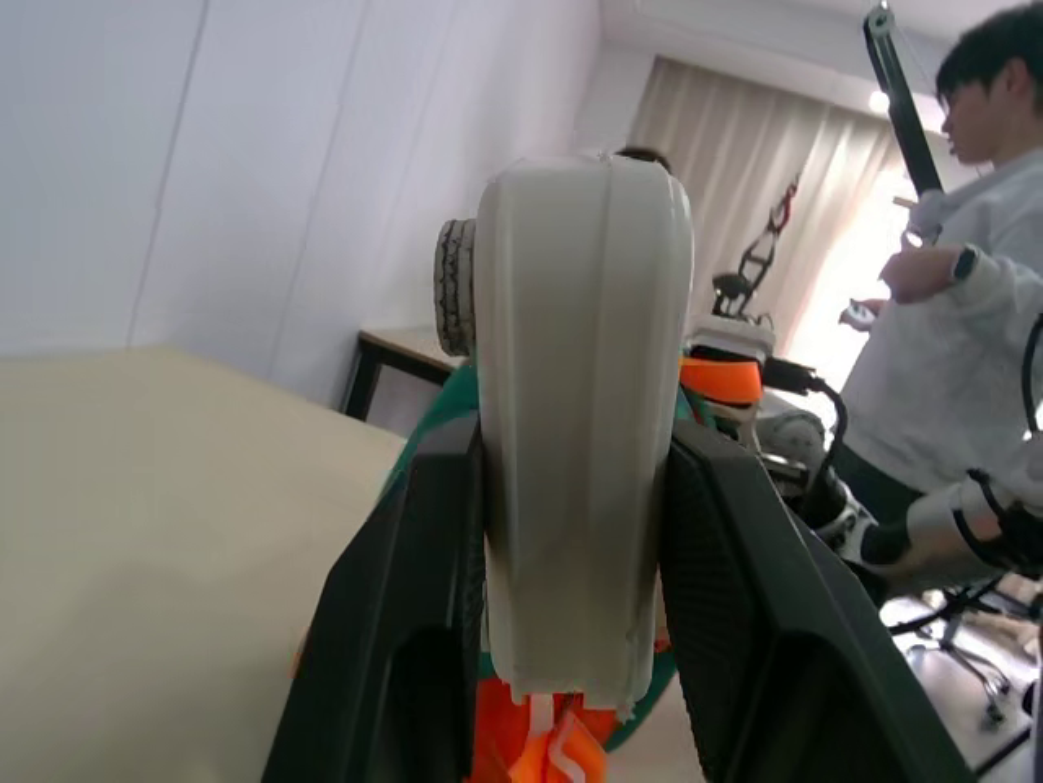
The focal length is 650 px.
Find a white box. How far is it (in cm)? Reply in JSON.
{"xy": [577, 410], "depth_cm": 8.1}
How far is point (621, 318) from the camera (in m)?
0.08
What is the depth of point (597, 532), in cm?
8.7
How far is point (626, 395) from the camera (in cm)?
8.0
